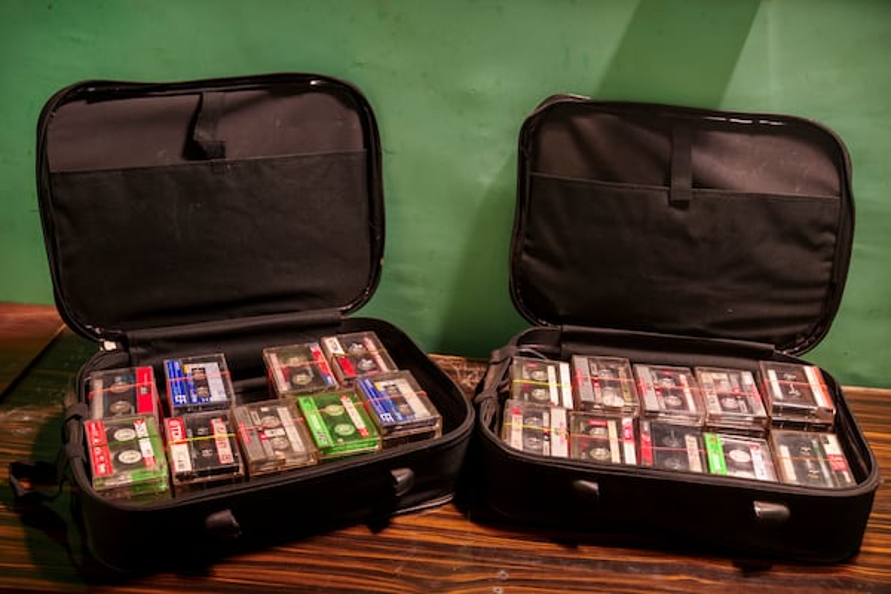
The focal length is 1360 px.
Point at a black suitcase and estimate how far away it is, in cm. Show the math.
Position in the image: (229, 287)
Opposite edges: (171, 86), (296, 536)
Size in the image = √((296 - 171)² + (536 - 86)²) = 467 px
Real size ≈ 53.0 cm
Distance = focal length × real size / size in the image = 1360 × 53.0 / 467 = 154.3 cm
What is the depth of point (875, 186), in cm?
162.7
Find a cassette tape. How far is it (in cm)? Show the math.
Position in the image: (811, 459)
Opposite edges: (771, 441), (856, 481)
Size in the image = √((856 - 771)² + (481 - 441)²) = 94 px
Real size ≈ 10.0 cm
Distance = focal length × real size / size in the image = 1360 × 10.0 / 94 = 144.7 cm
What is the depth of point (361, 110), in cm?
158.9
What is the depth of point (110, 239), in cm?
152.3
